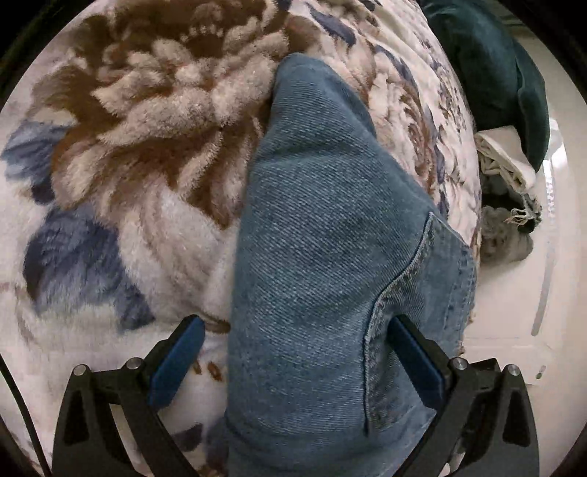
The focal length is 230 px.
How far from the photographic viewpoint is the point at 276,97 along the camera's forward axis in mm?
82

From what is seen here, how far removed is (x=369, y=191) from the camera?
83 millimetres

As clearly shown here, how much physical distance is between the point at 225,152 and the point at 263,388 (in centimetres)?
9.5

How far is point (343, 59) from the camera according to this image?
4.51 inches

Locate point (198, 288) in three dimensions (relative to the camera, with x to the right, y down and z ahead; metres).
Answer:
(-0.038, 0.015, 0.082)

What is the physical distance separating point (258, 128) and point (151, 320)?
0.302 ft

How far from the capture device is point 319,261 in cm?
7.9

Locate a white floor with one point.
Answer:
[513, 312]

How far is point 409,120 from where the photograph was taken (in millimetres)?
167

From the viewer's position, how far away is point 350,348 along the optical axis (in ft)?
0.265

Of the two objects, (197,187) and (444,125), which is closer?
(197,187)

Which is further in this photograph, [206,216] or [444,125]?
[444,125]

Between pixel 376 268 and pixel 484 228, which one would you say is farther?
pixel 484 228

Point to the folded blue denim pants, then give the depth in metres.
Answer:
(323,257), 0.079 metres

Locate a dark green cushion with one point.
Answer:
(495,66)

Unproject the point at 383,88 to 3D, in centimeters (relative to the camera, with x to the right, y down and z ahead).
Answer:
(7.3, -13.3, 14.2)

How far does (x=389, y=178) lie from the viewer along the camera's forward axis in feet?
0.292

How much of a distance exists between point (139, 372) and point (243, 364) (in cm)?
4.1

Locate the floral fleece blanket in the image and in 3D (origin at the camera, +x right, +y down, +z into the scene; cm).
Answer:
[147, 154], at (-5.4, -3.4, 6.4)

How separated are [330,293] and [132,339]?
0.079m

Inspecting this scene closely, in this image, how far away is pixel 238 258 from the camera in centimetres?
8.7
